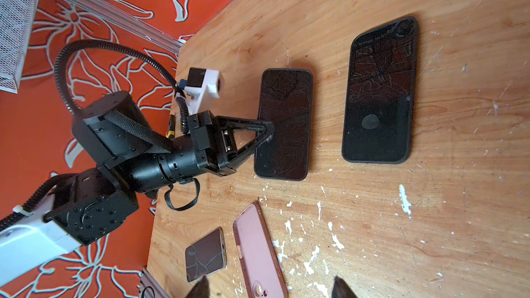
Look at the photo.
At a 2 inches opening, is the phone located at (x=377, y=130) narrow enough for the gripper fingers? (Y/N)

N

Which direction on screen, down or up, brings the phone to the pink case located at (x=260, y=266)?

down

Toward which side of the frame must the phone be moved to get to the pink case located at (x=260, y=266)? Say left or right.

left

